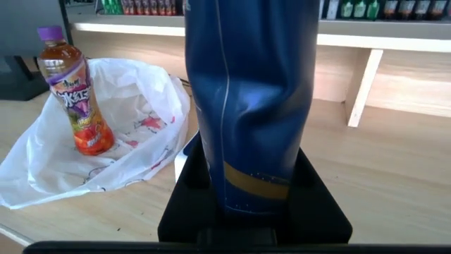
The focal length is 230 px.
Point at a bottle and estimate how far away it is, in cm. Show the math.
Location: (61, 61)
Edge pixels: (45, 27), (103, 151)
Size in pixels = sqrt((103 - 45)**2 + (151 - 27)**2) = 137 px
Physical size ~ 21.8 cm
Distance from the camera = focal length * physical size / size in pixels = 230 * 21.8 / 137 = 36.6 cm
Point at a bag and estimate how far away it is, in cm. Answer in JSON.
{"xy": [49, 173], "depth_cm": 36.5}
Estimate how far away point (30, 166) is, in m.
0.358
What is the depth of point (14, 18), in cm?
62.9
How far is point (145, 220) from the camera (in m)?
0.319
